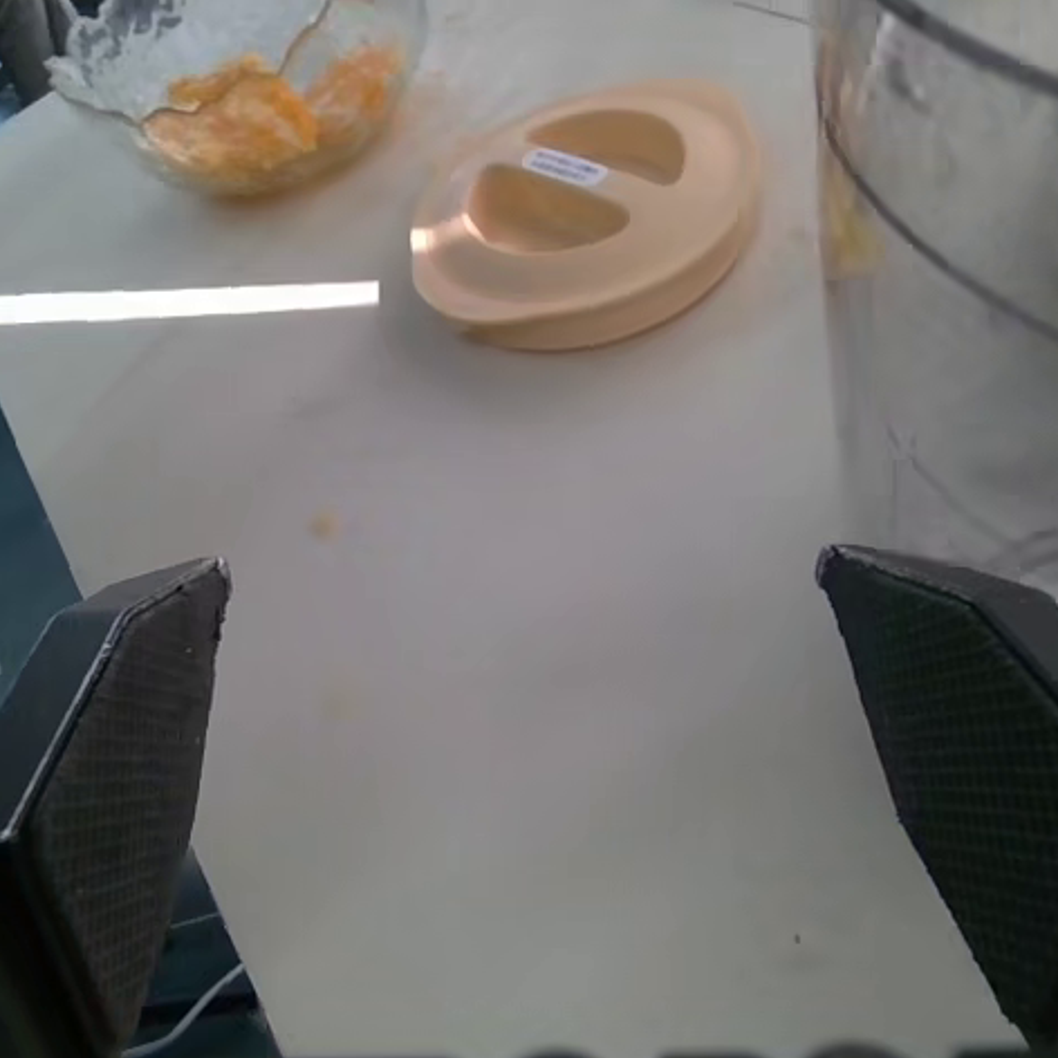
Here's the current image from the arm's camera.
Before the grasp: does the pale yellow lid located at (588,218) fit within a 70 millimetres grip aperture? no
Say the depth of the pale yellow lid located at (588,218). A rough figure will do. 32 centimetres
